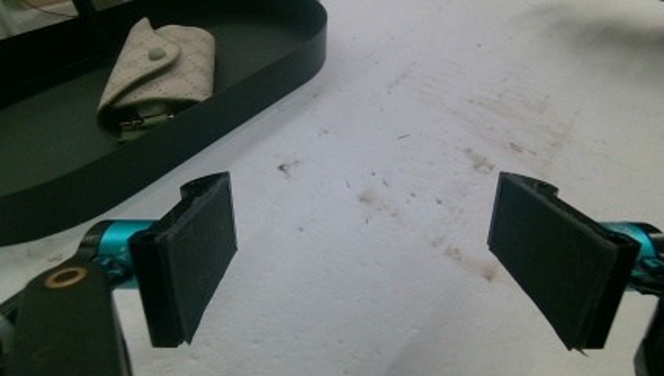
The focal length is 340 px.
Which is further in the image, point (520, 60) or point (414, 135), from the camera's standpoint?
point (520, 60)

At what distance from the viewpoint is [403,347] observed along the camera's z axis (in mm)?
130

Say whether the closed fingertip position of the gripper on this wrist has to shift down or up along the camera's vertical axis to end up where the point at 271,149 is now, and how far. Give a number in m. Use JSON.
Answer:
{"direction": "up", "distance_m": 0.029}

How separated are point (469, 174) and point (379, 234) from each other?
0.232 feet

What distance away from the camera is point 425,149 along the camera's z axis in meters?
0.209

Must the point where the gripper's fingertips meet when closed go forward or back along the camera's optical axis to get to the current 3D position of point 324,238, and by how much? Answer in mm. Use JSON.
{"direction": "forward", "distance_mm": 48}

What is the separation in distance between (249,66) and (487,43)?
22.0cm

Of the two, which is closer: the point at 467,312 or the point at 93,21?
the point at 467,312

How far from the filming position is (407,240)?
163 millimetres

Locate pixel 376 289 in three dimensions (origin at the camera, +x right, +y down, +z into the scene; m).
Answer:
(0.020, 0.044, 0.145)

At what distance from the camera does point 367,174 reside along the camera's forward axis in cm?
19.2

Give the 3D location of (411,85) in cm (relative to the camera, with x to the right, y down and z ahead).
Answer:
(6.2, -7.8, 26.0)

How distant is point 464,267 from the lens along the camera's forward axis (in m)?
0.154

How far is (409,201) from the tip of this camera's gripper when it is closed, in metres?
0.074

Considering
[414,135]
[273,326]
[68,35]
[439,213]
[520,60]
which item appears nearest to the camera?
[273,326]

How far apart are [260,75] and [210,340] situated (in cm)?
15.3

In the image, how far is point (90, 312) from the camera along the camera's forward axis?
0.173 feet

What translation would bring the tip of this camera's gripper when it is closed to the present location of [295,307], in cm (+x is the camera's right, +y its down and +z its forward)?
(-2.5, 4.2, 2.5)

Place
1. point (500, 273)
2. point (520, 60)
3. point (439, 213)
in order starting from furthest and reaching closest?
point (520, 60) → point (439, 213) → point (500, 273)

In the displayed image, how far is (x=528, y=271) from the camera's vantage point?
87 mm

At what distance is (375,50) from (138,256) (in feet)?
0.908

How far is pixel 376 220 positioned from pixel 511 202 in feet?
0.267

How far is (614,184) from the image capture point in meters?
0.195

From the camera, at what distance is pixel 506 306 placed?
0.468ft

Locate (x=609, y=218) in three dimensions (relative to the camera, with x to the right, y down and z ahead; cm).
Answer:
(14.8, 1.7, 17.8)

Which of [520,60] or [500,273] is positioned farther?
[520,60]
